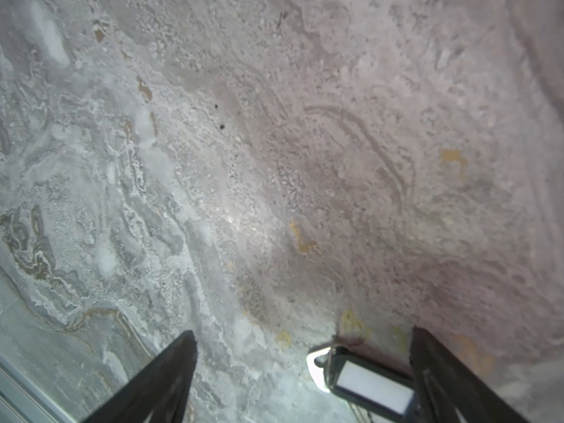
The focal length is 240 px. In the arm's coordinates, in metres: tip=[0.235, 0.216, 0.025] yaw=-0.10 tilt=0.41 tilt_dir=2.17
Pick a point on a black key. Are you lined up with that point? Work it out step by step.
Black key: pixel (373, 392)
Going straight down, the gripper lands at: (308, 320)
Error right in the image ~ 0.030 m
Error up in the image ~ -0.028 m
Image right, in the arm's axes = (cos(yaw), sin(yaw)) = (cos(-0.10), sin(-0.10)) = (0.995, -0.100)
Image up, in the arm's axes = (-sin(yaw), cos(yaw)) = (0.100, 0.995)
Move = error right * image right + error up * image up = 0.030 * (0.995, -0.100) + (-0.028) * (0.100, 0.995) = (0.027, -0.031) m
New position = tip + move = (0.235, 0.216) + (0.027, -0.031) = (0.262, 0.185) m
Distance to move = sqrt(0.027**2 + (-0.031)**2) = 0.041 m
Lined up (within 0.02 m)? 0.041 >= 0.02, so no
